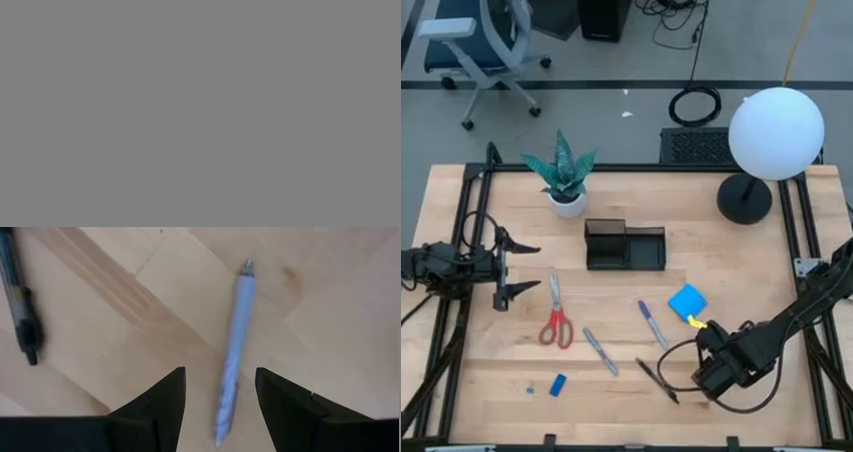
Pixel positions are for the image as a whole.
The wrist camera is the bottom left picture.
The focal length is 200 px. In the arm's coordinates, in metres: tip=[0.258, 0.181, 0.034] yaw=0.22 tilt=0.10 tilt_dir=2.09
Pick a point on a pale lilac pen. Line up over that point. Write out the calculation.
Pale lilac pen: at (234, 352)
Going straight down, the gripper lands at: (216, 350)
Gap right in the picture ≈ 0.013 m
Gap up in the picture ≈ -0.001 m
Picture right, in the arm's axes = (cos(yaw), sin(yaw)) = (cos(0.22), sin(0.22)) = (0.976, 0.218)
Picture up, in the arm's axes = (-sin(yaw), cos(yaw)) = (-0.218, 0.976)
Move = gap right · picture right + gap up · picture up = 0.013 · (0.976, 0.218) + (-0.001) · (-0.218, 0.976) = (0.013, 0.002) m
New position = tip + move = (0.258, 0.181) + (0.013, 0.002) = (0.271, 0.183) m
Length of the move = √(0.013² + 0.002²) = 0.013 m
Lined up to begin with (within 0.02 m)? 0.013 < 0.02, so yes
